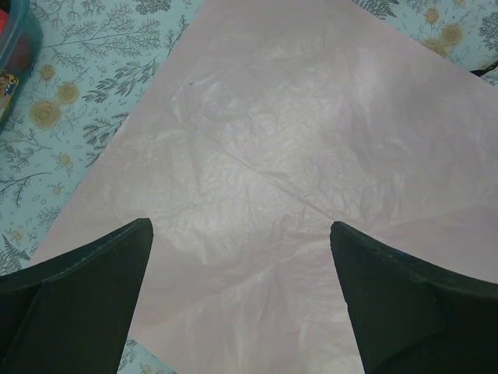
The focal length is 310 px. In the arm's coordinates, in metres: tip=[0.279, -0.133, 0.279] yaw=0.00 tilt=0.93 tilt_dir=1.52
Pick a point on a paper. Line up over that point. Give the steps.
Paper: pixel (292, 116)
Where the gripper would land: (229, 214)
Gap right in the image ≈ 0.084 m
Gap up in the image ≈ 0.131 m
Image right, in the arm's axes = (cos(yaw), sin(yaw)) = (cos(0.00), sin(0.00)) = (1.000, 0.000)
Image up, in the arm's axes = (-sin(yaw), cos(yaw)) = (0.000, 1.000)
Move = gap right · image right + gap up · image up = 0.084 · (1.000, 0.000) + 0.131 · (0.000, 1.000) = (0.084, 0.131) m
New position = tip + move = (0.279, -0.133) + (0.084, 0.131) = (0.363, -0.002) m
Length of the move = √(0.084² + 0.131²) = 0.156 m
Lined up before moving (within 0.02 m)? 0.156 ≥ 0.02, so no
